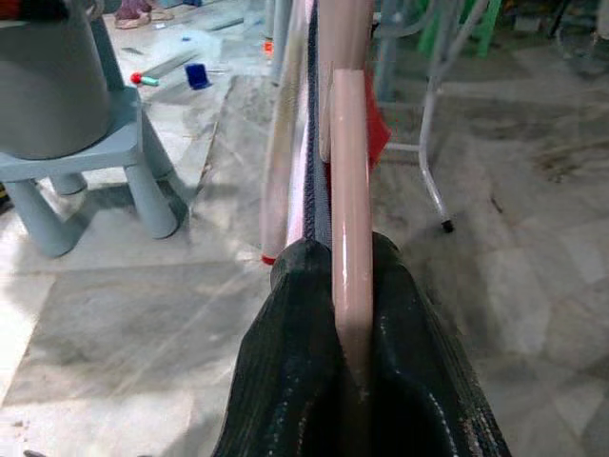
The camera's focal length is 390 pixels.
If I'm looking through this camera, how far away is the point at <209, 241>? 101.6 centimetres.
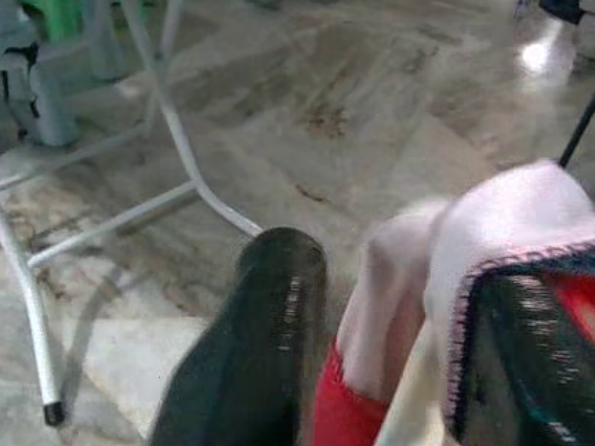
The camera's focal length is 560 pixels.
If I'm looking through this camera, how far away is the point at <33, 220>? 114.4 centimetres.
